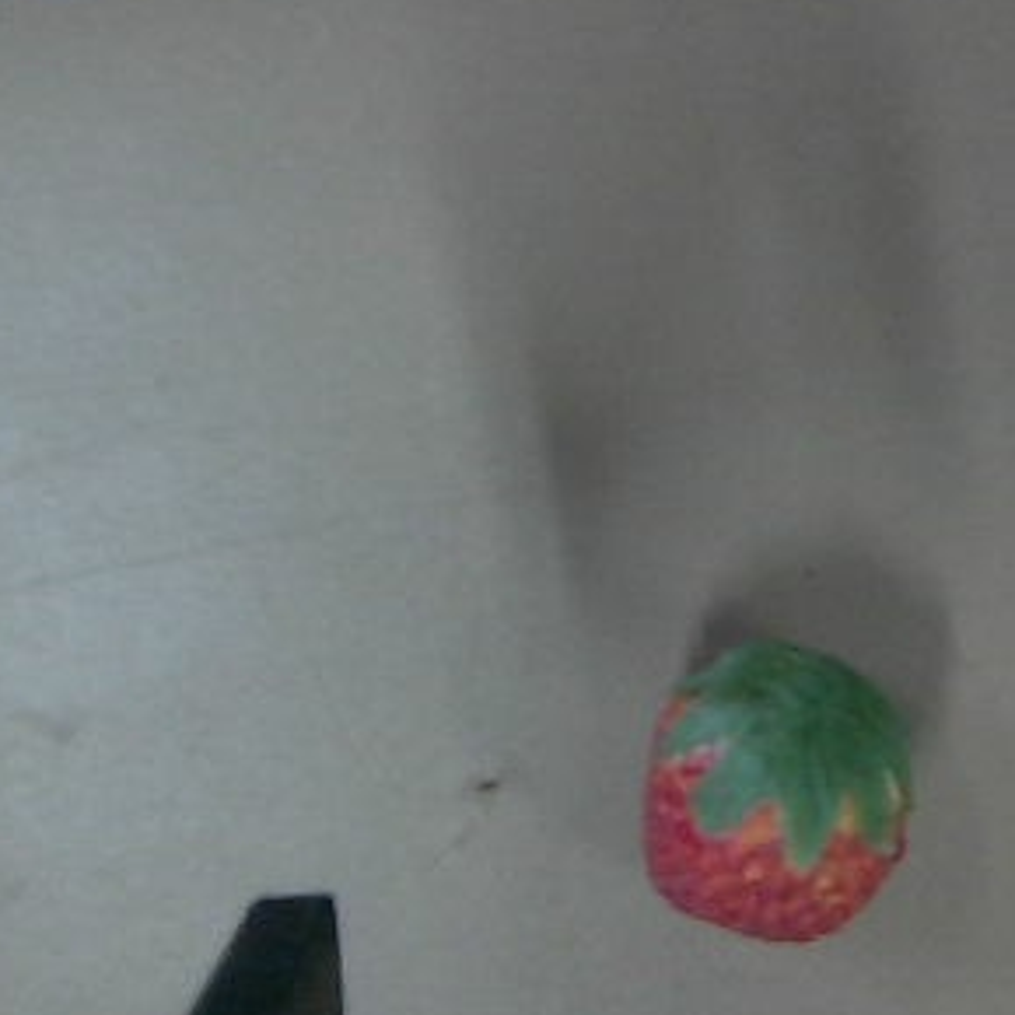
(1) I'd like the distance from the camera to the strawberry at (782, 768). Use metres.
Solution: Maybe 0.175 metres.
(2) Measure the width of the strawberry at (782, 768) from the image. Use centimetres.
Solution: 2.9 centimetres, roughly.
